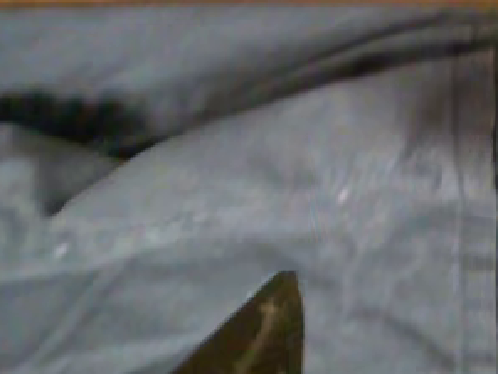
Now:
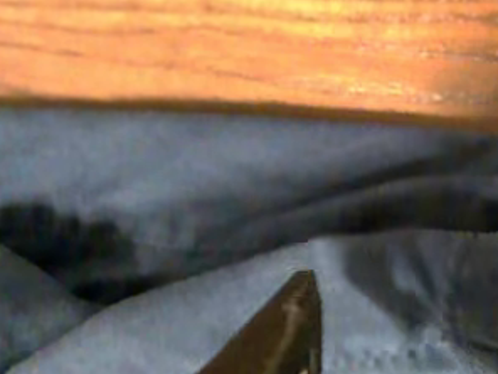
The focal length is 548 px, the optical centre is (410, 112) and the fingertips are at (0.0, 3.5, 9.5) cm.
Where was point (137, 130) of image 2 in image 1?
[140, 22]
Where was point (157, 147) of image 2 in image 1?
[160, 35]
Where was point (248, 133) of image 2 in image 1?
[247, 18]
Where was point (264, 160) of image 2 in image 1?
[263, 39]
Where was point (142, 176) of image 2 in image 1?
[147, 59]
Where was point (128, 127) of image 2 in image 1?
[131, 20]
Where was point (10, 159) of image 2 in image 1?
[2, 53]
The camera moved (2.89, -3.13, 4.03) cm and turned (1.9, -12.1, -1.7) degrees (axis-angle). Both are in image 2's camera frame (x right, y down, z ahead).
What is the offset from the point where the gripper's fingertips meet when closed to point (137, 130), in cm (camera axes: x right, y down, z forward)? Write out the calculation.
Match in image 1: (140, 22)
Lens distortion: small
Without the rotation = (140, 22) rotated by (-1.9, 12.1, 1.7) degrees = (275, 41)
Shift in x = 275 - 137 = 138 px
Pixels from centre = 275 - 410 = -135 px
Depth = (focal length * move right - pixels from centre * move ahead) / shift = (548 * 2.89 - (-135) * 4.03) / 138 = (1583.72 - (-544.05)) / 138 = 2127.77 / 138 = 15.4 cm
Right of the camera = (x - centre x) * depth / focal length = (137 - 410) * 15.4 / 548 = -7.7 cm
Down from the camera = (y - centre y) * depth / focal length = (130 - 112) * 15.4 / 548 = 0.5 cm
Offset = (right, down, depth) - fingertips = (-7.7, 0.5, 15.4) - (0.0, 3.5, 9.5) = (-7.7, -3.0, 5.9) cm
Would closing now pinch that exact spot? no
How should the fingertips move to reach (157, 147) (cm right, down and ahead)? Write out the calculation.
Match in image 1: (160, 35)
Lens distortion: small
Without the rotation = (160, 35) rotated by (-1.9, 12.1, 1.7) degrees = (292, 53)
Shift in x = 292 - 157 = 135 px
Pixels from centre = 292 - 410 = -118 px
Depth = (focal length * move right - pixels from centre * move ahead) / shift = (548 * 2.89 - (-118) * 4.03) / 135 = (1583.72 - (-475.54)) / 135 = 2059.26 / 135 = 15.3 cm
Right of the camera = (x - centre x) * depth / focal length = (157 - 410) * 15.3 / 548 = -7.1 cm
Down from the camera = (y - centre y) * depth / focal length = (147 - 112) * 15.3 / 548 = 1.0 cm
Offset = (right, down, depth) - fingertips = (-7.1, 1.0, 15.3) - (0.0, 3.5, 9.5) = (-7.1, -2.5, 5.8) cm
Would closing now pinch that exact spot? no
